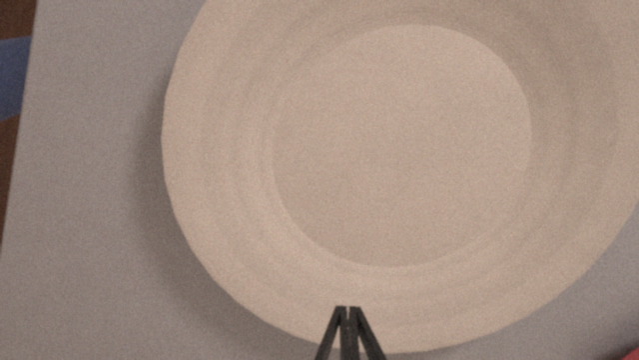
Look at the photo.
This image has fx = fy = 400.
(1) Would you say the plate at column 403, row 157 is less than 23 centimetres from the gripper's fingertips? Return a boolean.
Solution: True
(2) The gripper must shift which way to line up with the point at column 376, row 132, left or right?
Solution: Right
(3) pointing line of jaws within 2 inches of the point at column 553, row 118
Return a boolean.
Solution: False
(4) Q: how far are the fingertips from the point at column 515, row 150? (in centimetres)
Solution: 14.8 centimetres
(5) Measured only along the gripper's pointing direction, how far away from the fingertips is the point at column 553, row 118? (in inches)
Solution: 4.2 inches
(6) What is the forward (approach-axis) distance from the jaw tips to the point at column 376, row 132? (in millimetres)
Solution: 107 millimetres
